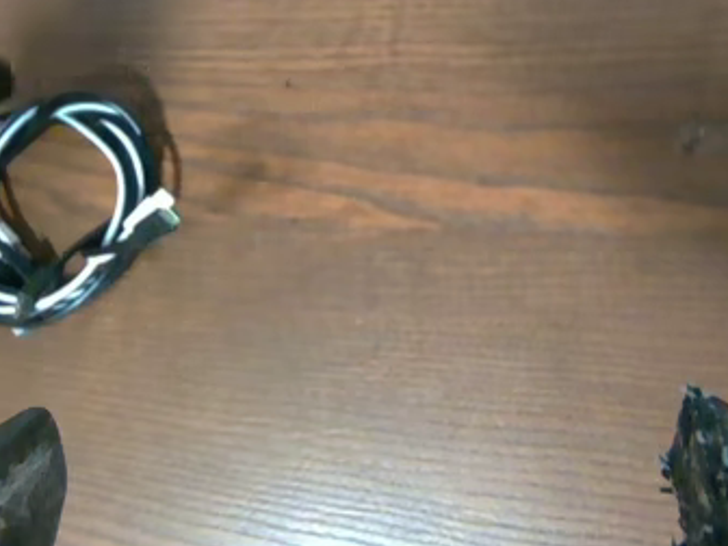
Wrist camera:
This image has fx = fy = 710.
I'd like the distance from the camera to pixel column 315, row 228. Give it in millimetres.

328

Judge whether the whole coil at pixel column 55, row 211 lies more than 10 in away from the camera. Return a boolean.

True

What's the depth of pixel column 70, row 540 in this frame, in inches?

13.2

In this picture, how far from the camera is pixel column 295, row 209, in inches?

13.1

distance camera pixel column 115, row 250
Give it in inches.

13.0

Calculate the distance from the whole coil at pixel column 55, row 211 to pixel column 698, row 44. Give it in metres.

0.321

